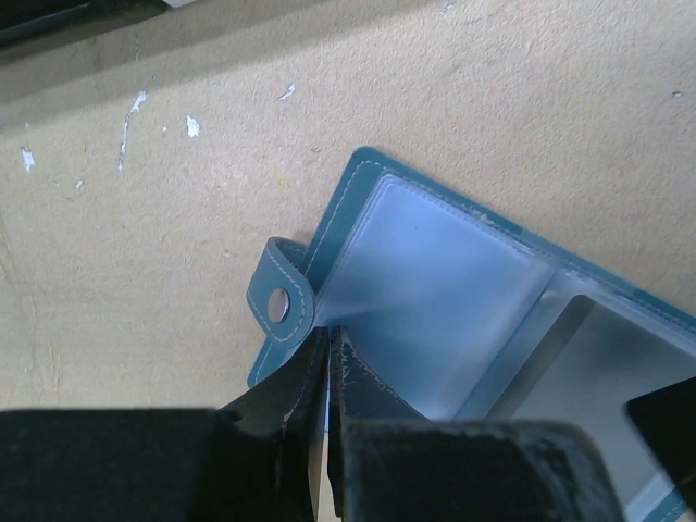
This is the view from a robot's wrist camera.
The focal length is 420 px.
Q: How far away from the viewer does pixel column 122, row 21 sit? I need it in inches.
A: 5 inches.
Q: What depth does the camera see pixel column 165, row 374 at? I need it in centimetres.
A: Around 18 centimetres.
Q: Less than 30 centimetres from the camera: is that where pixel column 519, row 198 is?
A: yep
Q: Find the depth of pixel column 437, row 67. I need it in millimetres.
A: That's 130 millimetres.
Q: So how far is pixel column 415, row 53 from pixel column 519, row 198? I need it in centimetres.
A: Just about 6 centimetres.
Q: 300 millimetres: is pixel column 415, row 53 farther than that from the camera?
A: nope
